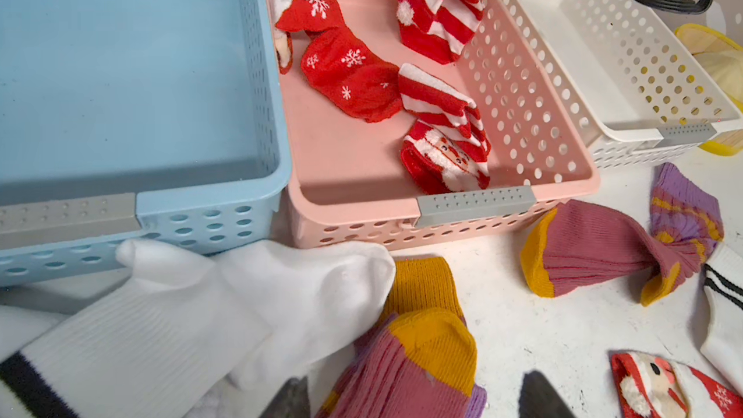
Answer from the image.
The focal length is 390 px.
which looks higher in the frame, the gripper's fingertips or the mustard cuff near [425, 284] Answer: The mustard cuff near [425, 284].
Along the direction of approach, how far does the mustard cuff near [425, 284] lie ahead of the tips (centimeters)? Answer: Approx. 14.5 centimetres.
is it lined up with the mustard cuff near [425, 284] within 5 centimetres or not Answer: No.
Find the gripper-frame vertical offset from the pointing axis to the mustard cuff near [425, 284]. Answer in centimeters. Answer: Down 10.1 centimetres.
